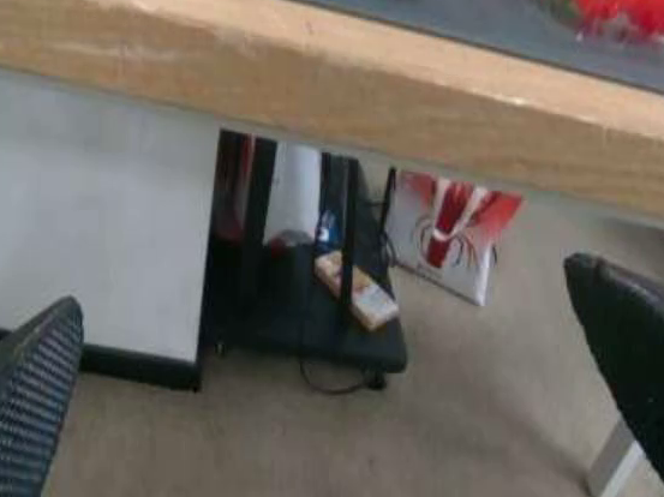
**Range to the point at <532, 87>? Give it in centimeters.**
Around 19.1 cm.

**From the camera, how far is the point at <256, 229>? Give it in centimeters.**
Roughly 108.2 cm from the viewpoint.

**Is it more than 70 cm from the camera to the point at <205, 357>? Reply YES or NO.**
YES

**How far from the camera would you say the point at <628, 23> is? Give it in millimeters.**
The depth is 246 mm.

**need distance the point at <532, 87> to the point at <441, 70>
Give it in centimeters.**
Best guess: 3.2 cm.

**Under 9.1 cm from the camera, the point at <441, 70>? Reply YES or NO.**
NO

